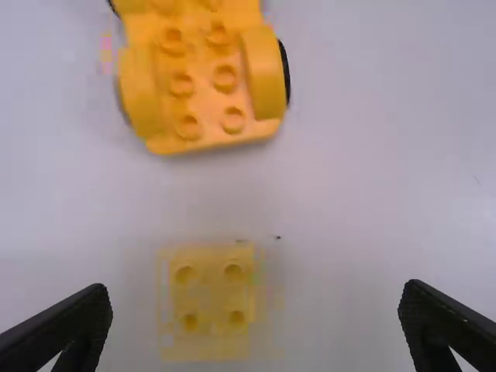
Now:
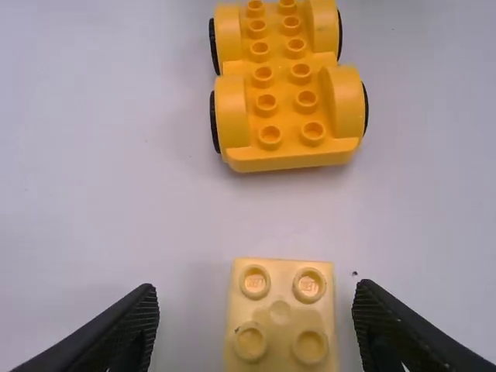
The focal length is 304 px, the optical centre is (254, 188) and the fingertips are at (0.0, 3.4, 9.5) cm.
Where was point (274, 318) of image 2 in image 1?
[205, 302]
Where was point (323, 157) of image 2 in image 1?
[247, 141]
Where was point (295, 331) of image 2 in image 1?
[224, 312]
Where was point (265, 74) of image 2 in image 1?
[177, 38]
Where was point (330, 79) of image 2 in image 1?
[247, 53]
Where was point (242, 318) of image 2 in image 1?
[176, 306]
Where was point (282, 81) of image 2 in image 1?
[197, 46]
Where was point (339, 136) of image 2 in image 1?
[261, 118]
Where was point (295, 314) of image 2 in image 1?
[222, 298]
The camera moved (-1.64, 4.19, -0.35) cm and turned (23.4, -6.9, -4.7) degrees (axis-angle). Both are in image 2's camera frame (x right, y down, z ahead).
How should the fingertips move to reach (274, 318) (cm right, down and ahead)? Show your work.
Match in image 1: (205, 302)
Lens distortion: small
Corrected for the turn = (205, 302) rotated by (-23.4, 6.9, 4.7) degrees = (216, 472)
Parallax in y = 472 - 318 = 154 px
Pixels from centre = 472 - 188 = 284 px
Depth = (focal length · move down - pixels from centre · move ahead) / parallax = (304 · 4.19 - 284 · (-0.35)) / 154 = (1273.76 - (-99.4)) / 154 = 1373.16 / 154 = 8.9 cm
Right of the camera = (x - centre x) · depth / focal length = (274 - 254) · 8.9 / 304 = 0.6 cm
Down from the camera = (y - centre y) · depth / focal length = (318 - 188) · 8.9 / 304 = 3.8 cm
Offset = (right, down, depth) - fingertips = (0.6, 3.8, 8.9) - (0.0, 3.4, 9.5) = (0.6, 0.4, -0.6) cm
Between the fingers? yes
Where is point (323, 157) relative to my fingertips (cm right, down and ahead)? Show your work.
Match in image 1: (247, 141)
Lens distortion: small
Corrected for the turn = (247, 141) rotated by (-23.4, 6.9, 4.7) degrees = (283, 268)
Parallax in y = 268 - 157 = 111 px
Pixels from centre = 268 - 188 = 80 px
Depth = (focal length · move down - pixels from centre · move ahead) / parallax = (304 · 4.19 - 80 · (-0.35)) / 111 = (1273.76 - (-28)) / 111 = 1301.76 / 111 = 11.7 cm
Right of the camera = (x - centre x) · depth / focal length = (323 - 254) · 11.7 / 304 = 2.7 cm
Down from the camera = (y - centre y) · depth / focal length = (157 - 188) · 11.7 / 304 = -1.2 cm
Offset = (right, down, depth) - fingertips = (2.7, -1.2, 11.7) - (0.0, 3.4, 9.5) = (2.7, -4.6, 2.2) cm
Between the fingers? no
